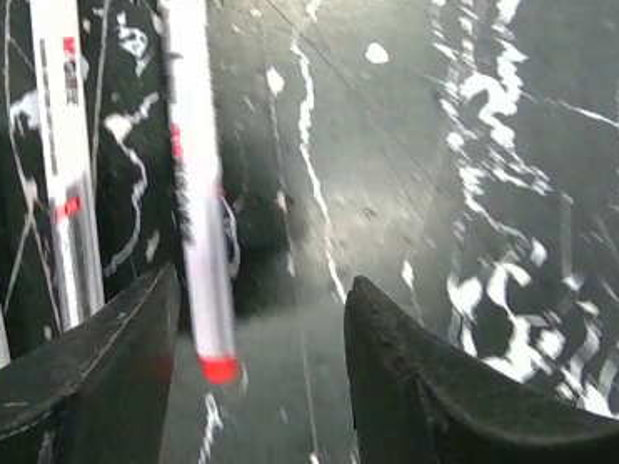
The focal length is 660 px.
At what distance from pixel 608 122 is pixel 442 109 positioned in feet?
0.162

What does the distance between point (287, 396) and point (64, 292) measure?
2.75 inches

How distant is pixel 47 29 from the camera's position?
136mm

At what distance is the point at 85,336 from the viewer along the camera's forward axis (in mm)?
101

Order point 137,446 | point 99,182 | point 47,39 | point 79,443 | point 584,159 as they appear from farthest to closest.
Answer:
point 584,159, point 99,182, point 47,39, point 137,446, point 79,443

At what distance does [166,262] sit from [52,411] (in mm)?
99

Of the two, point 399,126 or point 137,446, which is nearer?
point 137,446

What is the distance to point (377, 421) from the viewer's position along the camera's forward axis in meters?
0.103

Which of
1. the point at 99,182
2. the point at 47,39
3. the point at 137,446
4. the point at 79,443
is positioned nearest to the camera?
the point at 79,443

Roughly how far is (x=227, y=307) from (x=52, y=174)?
54 millimetres

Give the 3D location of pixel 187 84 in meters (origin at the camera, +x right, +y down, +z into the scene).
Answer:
(-0.028, -0.034, 0.146)

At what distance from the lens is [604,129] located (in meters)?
0.185

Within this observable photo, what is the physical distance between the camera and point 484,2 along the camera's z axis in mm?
166

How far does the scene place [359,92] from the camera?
0.545 ft

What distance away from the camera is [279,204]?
170 mm

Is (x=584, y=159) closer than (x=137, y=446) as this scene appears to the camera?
No

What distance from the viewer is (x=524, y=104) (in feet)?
0.582

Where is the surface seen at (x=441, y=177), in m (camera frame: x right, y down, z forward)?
(0.035, -0.015, 0.178)

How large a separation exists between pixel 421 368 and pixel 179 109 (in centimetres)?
8.6

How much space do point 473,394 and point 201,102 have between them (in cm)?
9.5

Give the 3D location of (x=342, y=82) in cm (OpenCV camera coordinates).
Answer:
(0.8, -3.8, 16.4)

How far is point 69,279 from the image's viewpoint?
6.06 inches

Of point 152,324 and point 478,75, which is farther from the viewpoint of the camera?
point 478,75
